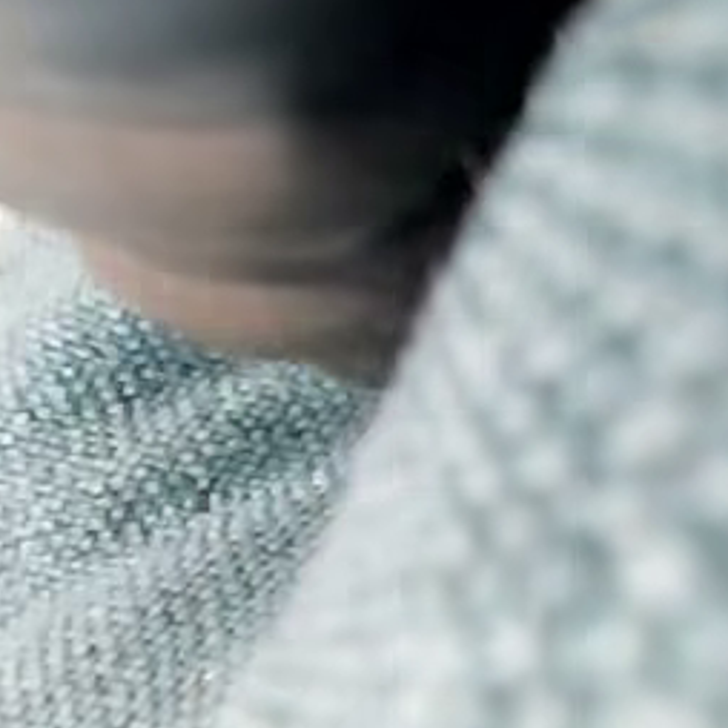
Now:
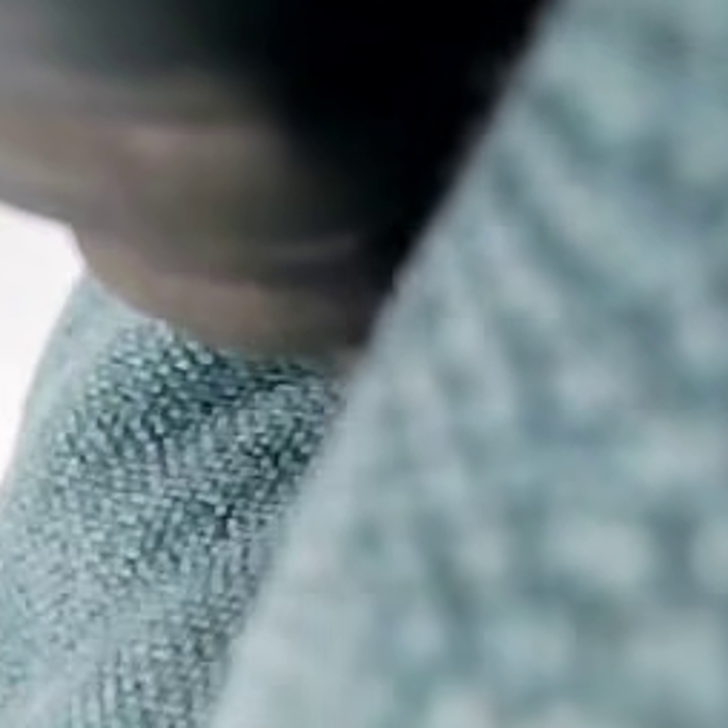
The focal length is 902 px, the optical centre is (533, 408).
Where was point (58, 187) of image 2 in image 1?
on the gripper
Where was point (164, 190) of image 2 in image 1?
on the gripper
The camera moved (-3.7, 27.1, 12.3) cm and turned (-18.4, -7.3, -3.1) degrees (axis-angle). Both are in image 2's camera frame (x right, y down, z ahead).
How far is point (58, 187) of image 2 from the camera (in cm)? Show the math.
In image 1: it moves with the camera, so can't triangulate
Estimated depth ≈ 6.1 cm
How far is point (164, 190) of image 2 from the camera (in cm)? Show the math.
In image 1: it moves with the camera, so can't triangulate
Estimated depth ≈ 5.7 cm
